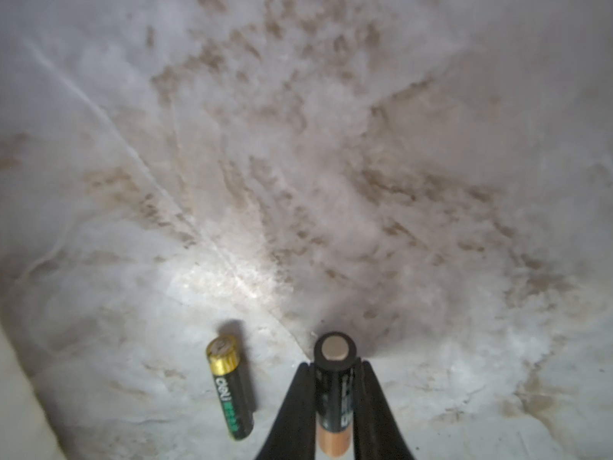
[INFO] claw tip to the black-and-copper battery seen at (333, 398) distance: 12mm.
